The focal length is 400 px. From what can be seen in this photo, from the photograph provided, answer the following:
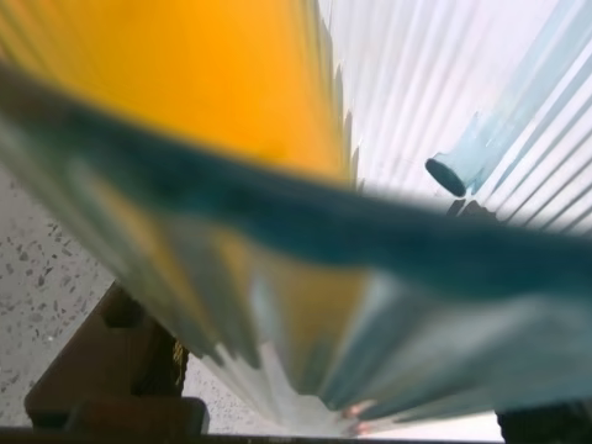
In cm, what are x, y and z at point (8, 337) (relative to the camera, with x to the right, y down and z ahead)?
(-11.3, 4.5, 15.5)

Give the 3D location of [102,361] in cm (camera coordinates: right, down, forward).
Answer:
(-3.4, 2.5, 7.0)

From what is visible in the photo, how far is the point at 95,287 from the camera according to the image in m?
0.191

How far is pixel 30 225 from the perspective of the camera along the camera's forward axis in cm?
15.7

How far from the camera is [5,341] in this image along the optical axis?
0.154m

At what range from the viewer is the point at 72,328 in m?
0.181

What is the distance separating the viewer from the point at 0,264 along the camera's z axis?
0.486 ft

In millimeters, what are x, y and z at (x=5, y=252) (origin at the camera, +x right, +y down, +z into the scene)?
(-110, 11, 150)

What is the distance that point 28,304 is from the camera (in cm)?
16.1

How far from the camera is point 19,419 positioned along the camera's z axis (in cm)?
16.3

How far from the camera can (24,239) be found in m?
0.156

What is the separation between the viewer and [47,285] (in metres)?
0.168
